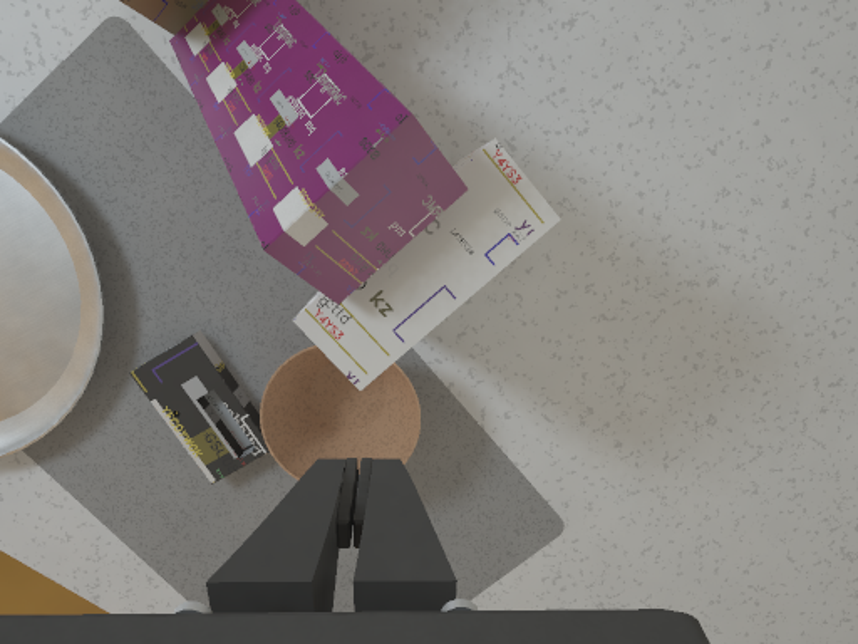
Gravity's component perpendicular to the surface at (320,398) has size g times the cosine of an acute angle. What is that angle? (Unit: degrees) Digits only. 1
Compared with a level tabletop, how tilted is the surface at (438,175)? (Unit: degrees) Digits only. 39
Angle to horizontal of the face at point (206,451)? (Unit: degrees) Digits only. 0
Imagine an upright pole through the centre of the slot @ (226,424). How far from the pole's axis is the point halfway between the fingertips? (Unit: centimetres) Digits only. 13.6
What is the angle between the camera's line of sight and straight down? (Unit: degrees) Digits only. 13
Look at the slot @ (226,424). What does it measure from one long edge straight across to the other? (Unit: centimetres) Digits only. 1.3
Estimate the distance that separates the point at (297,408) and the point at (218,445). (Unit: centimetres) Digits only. 5.7
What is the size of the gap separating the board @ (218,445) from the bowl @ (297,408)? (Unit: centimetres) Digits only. 2.3
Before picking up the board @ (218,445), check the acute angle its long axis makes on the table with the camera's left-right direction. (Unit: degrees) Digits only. 60
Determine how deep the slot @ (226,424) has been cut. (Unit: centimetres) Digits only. 1.1
